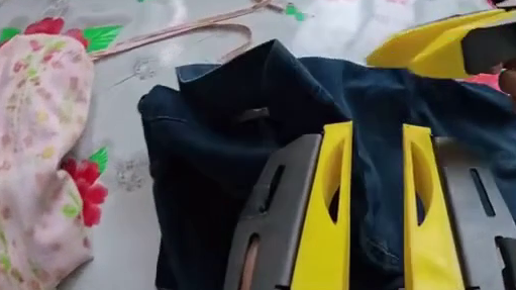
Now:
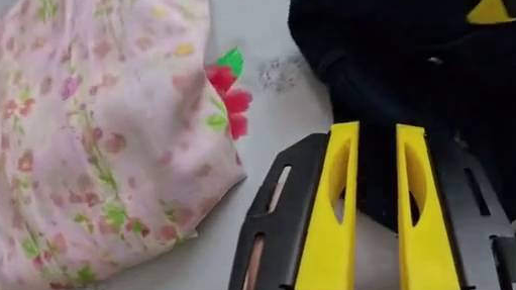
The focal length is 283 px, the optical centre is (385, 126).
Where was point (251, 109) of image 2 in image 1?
[106, 203]
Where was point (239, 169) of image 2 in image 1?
[86, 251]
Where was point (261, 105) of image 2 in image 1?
[113, 200]
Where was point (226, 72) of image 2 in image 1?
[94, 167]
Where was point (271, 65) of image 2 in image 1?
[126, 165]
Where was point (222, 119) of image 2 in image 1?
[74, 210]
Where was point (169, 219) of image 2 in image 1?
[34, 275]
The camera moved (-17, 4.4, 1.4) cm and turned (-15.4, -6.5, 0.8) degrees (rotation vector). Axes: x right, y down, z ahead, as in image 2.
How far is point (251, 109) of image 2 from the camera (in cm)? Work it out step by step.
Same point in image 1: (106, 203)
Lens distortion: too large to triangulate
Estimated depth ≈ 27.1 cm
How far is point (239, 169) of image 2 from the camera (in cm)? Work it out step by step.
Same point in image 1: (86, 251)
Lens distortion: too large to triangulate
Estimated depth ≈ 23.4 cm
